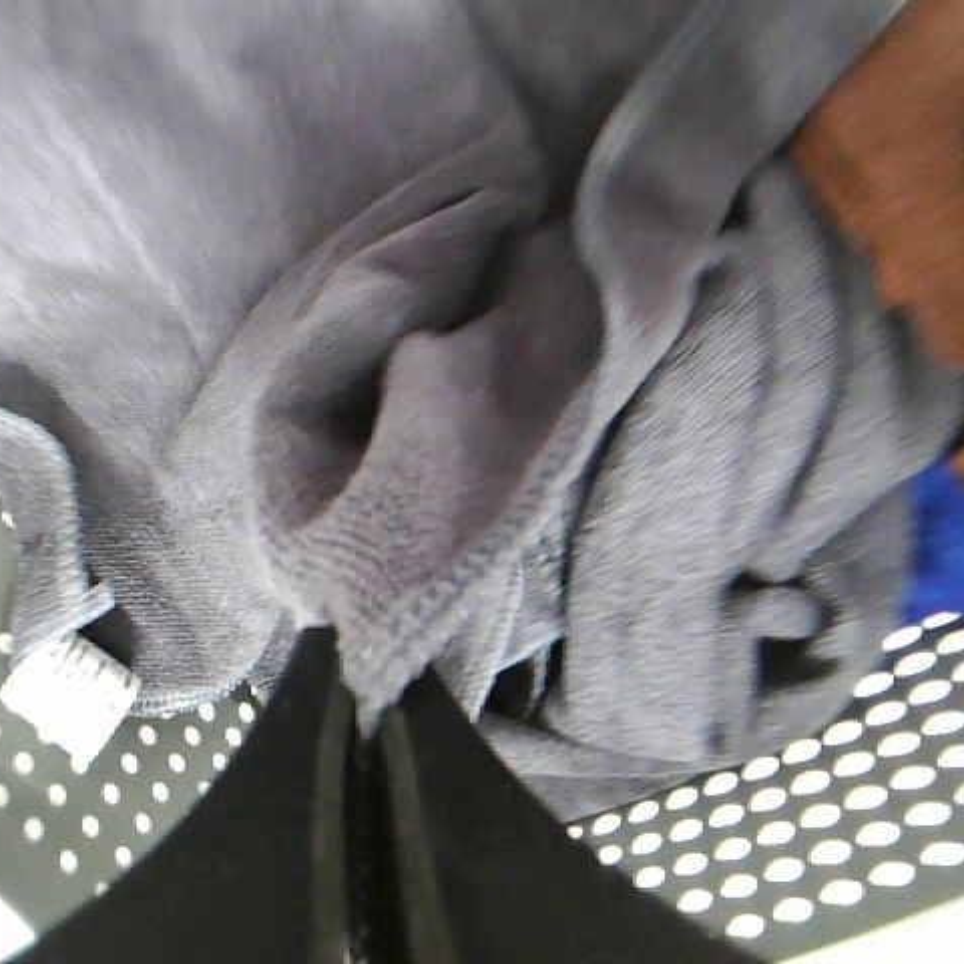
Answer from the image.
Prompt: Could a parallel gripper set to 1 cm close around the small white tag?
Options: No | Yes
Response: No

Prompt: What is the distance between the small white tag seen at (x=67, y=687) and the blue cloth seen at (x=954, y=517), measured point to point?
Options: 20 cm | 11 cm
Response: 20 cm

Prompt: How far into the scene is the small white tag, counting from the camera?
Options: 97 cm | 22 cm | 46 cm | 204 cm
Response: 22 cm

